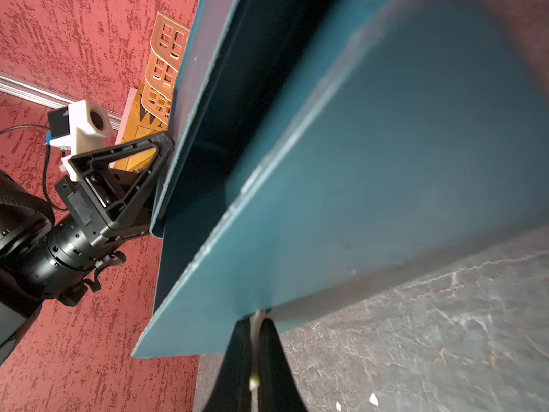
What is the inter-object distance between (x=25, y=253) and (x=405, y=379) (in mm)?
376

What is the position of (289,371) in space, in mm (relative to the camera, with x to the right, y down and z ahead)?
(4, 47, 72)

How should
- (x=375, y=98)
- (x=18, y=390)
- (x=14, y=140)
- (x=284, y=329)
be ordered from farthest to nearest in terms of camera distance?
1. (x=14, y=140)
2. (x=18, y=390)
3. (x=284, y=329)
4. (x=375, y=98)

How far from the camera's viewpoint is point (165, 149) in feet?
0.607

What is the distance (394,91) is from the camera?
0.118 ft

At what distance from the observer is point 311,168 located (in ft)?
0.137

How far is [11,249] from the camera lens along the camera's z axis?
0.197 metres

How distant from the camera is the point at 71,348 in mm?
504

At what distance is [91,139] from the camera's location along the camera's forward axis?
0.223m

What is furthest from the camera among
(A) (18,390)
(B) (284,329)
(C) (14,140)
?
(C) (14,140)

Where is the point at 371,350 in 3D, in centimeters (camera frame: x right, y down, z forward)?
(9.8, 13.8, 25.1)

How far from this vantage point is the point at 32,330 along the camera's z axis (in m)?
0.471

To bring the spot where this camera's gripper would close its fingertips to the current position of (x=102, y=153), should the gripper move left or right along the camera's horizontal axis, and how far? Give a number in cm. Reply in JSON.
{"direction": "left", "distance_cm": 13.4}

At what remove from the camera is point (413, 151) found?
0.042 metres

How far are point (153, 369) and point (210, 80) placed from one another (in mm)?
730

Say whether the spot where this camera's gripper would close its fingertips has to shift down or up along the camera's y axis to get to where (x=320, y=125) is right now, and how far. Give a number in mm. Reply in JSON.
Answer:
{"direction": "up", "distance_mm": 61}

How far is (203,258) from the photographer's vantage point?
0.060 m

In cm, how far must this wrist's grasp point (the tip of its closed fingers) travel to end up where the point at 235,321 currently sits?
0.9

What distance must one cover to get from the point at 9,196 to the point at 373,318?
373 mm

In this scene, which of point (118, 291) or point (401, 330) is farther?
point (118, 291)

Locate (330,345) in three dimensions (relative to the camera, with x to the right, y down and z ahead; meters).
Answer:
(0.067, 0.158, 0.291)

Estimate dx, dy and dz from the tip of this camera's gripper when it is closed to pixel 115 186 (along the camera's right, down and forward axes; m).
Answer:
(-0.123, -0.064, 0.084)

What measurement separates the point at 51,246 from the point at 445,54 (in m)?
0.294

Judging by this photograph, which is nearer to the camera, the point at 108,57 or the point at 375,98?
the point at 375,98

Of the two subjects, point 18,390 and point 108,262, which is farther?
point 18,390

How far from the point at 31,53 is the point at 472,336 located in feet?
2.814

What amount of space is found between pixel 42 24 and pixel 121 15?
17.7 cm
